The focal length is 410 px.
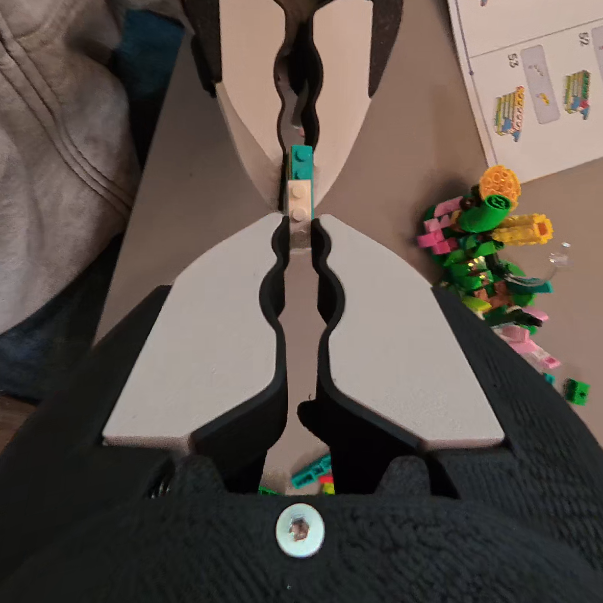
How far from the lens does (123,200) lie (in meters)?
0.314

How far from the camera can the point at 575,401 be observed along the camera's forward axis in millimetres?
312

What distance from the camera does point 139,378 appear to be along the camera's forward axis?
76 mm

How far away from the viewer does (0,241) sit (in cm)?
23.6

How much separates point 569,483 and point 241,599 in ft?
0.153

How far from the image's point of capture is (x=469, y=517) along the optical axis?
0.055 meters

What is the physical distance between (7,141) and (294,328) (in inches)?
7.65

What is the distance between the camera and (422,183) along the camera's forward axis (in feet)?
0.919

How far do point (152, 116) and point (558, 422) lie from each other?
0.383 meters

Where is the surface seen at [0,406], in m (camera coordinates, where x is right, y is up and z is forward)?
(-0.690, -0.227, 0.988)

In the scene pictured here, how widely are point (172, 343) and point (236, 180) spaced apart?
0.205 metres

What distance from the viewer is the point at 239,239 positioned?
0.111 metres

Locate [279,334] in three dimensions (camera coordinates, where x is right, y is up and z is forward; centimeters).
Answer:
(-0.5, -0.6, 8.5)

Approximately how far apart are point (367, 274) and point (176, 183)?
0.667 feet

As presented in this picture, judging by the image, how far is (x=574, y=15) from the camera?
0.874 ft

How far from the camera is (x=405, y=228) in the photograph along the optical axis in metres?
0.284

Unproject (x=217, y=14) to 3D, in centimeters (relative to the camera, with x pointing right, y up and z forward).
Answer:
(-3.3, 11.3, 14.6)

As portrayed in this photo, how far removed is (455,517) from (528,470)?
0.054 ft
